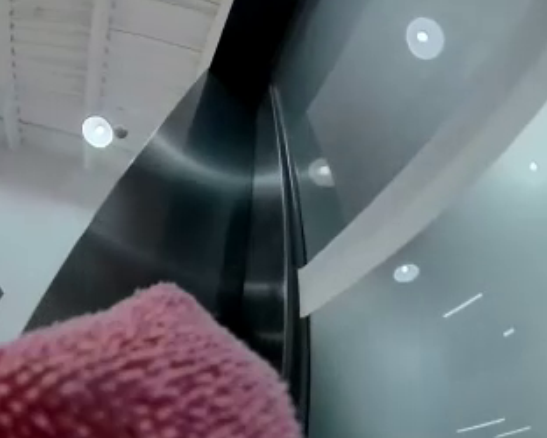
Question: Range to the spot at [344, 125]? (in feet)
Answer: 1.0

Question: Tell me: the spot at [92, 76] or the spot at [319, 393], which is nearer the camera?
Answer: spot at [319, 393]

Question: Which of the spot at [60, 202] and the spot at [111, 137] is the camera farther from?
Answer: spot at [111, 137]

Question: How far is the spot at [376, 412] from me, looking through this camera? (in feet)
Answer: 0.4

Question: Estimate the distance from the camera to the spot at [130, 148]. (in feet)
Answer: 15.3

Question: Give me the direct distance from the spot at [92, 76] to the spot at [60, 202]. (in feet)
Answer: 7.5

